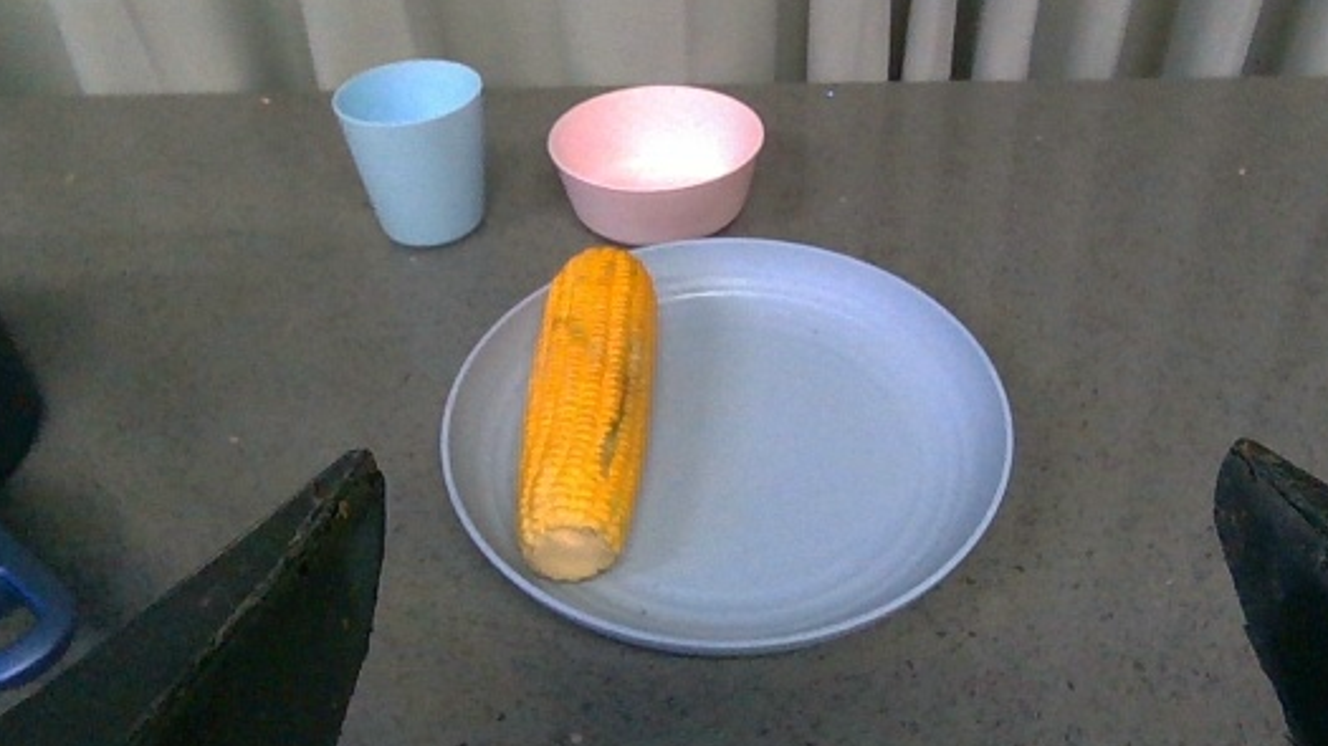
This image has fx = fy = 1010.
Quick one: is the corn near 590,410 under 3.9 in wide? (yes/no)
Yes

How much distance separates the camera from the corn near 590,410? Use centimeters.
It's roughly 37.2 cm from the lens.

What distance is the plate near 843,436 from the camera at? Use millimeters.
Somewhere near 417 mm.

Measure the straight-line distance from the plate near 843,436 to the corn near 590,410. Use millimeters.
approx 110 mm

